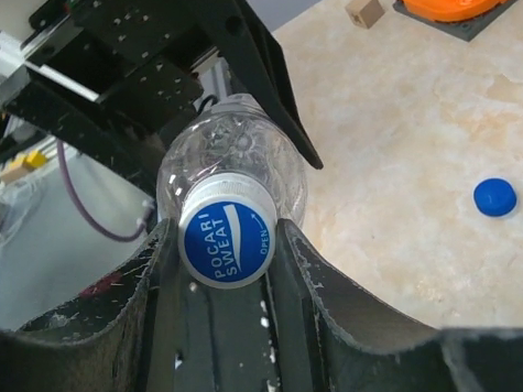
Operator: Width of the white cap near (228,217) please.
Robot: 2.7 cm
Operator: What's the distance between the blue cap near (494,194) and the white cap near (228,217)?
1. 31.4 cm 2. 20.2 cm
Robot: 1.
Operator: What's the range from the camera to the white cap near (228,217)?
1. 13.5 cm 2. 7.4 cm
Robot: 1.
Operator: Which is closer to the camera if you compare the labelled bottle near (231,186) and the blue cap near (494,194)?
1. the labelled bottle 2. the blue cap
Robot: 1.
